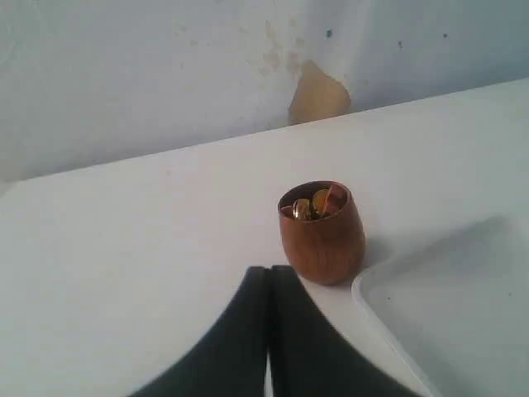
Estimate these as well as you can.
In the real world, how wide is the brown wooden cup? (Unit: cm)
I'd estimate 7.1 centimeters.
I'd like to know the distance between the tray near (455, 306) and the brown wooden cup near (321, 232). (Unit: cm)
Looks like 11.5 centimeters.
